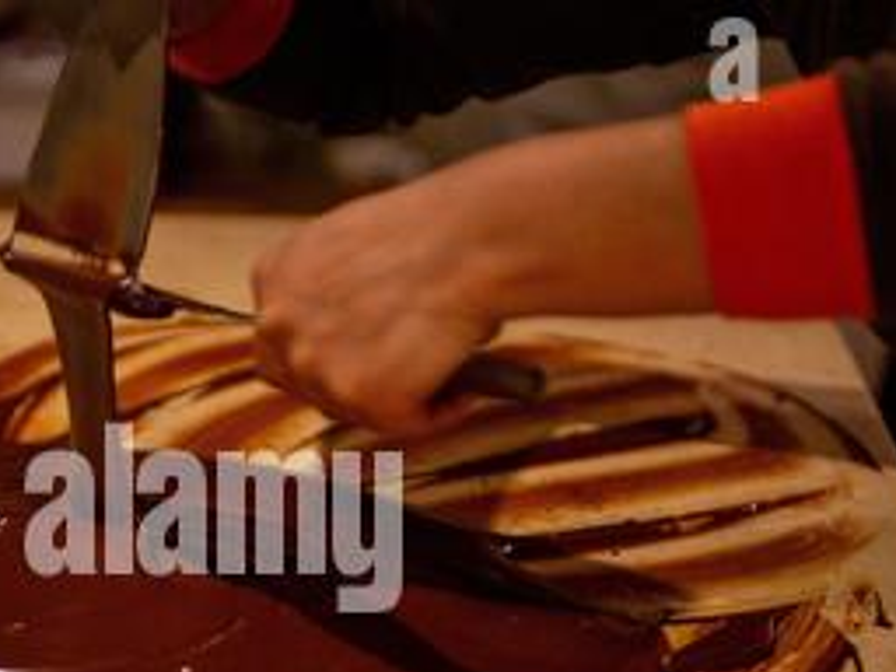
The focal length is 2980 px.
Taking depth into account, the orange cuff at (782,204) and the point at (327,635) are 0.32 m apart.
Straight-line distance, the point at (208,260) to the point at (561,379): 0.32 m.
The estimated depth of the orange cuff at (782,204) from the camera is 1.26 m.
From the viewpoint of this photo, the point at (208,260) is 2.05 m away.
The depth of the point at (561,379) is 1.85 m.
Along the camera's viewing axis, the point at (26,586) is 1.48 m out.
